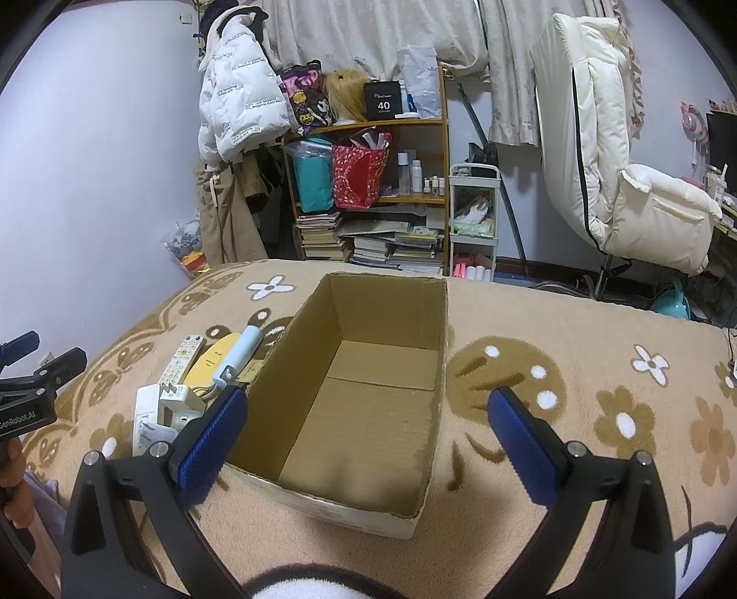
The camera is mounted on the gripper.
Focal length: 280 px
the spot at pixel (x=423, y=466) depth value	0.243m
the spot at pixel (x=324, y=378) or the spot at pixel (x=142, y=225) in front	the spot at pixel (x=324, y=378)
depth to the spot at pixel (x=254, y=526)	0.195m
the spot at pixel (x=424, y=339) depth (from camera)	0.360m
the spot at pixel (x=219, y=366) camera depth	0.355m
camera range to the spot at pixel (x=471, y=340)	0.385m
